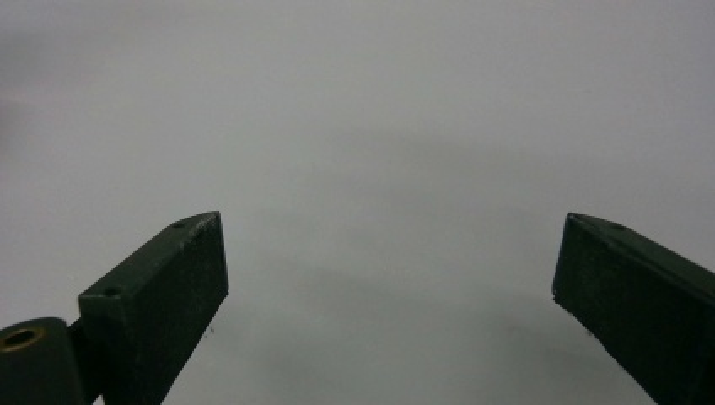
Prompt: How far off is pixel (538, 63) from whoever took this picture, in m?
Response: 0.176 meters

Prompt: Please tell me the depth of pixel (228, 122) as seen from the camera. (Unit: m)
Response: 0.170 meters

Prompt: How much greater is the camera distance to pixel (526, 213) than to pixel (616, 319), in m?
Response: 0.055 meters

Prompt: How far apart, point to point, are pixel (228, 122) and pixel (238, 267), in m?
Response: 0.076 meters

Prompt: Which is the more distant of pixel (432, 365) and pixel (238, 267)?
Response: pixel (238, 267)

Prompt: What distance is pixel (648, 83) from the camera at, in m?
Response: 0.162 meters

